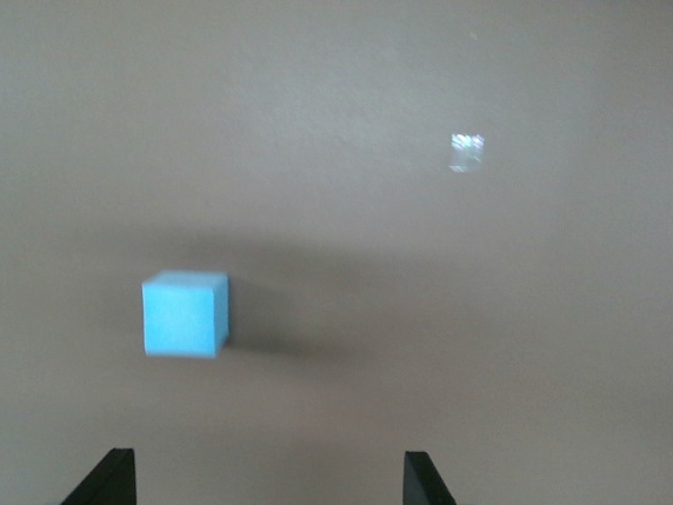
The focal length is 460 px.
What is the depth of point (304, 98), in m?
0.387
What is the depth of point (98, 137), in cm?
40.5
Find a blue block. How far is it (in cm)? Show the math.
Pixel: (185, 303)
Opposite edges: (144, 314), (227, 314)
Size in the image = 227 − 144 = 83 px
Real size ≈ 7.4 cm
Depth = focal length × real size / size in the image = 460 × 7.4 / 83 = 41.0 cm
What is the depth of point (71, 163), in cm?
41.2
